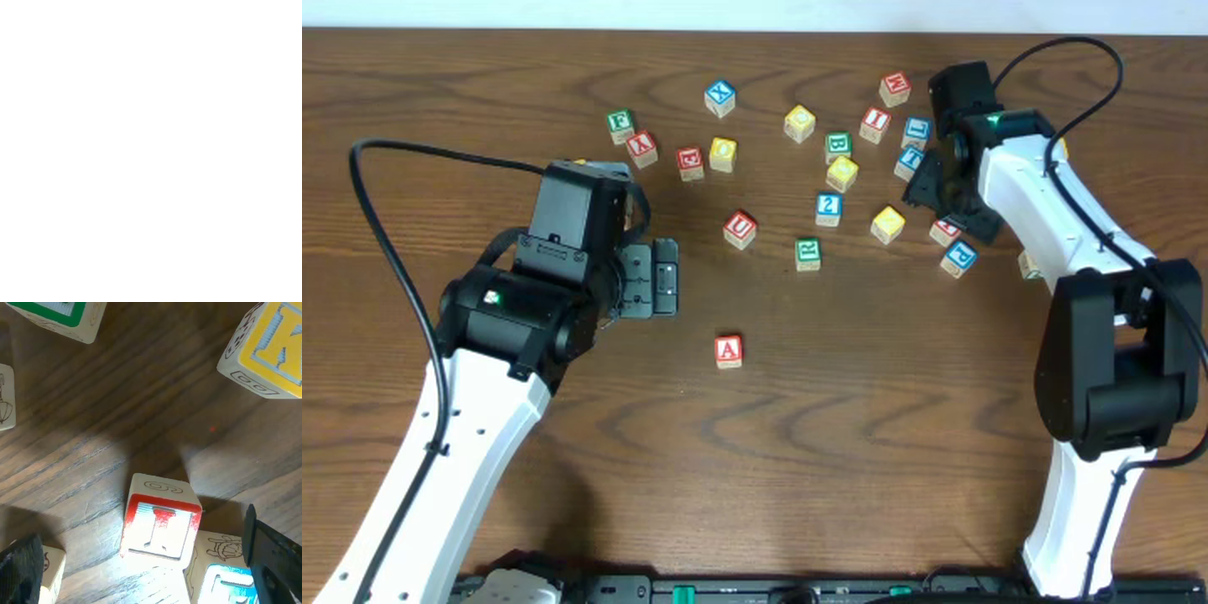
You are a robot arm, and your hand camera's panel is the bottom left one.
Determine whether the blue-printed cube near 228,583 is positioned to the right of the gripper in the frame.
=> Yes.
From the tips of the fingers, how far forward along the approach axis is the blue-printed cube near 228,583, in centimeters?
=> 1.1
